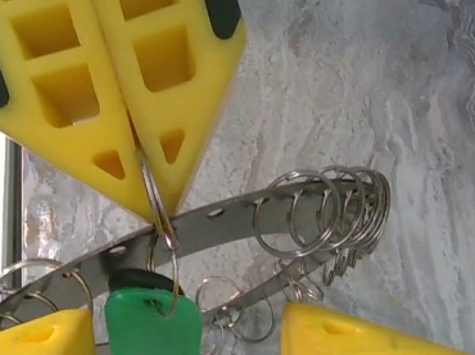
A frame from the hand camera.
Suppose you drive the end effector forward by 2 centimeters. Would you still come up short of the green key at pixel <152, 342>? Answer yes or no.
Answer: no
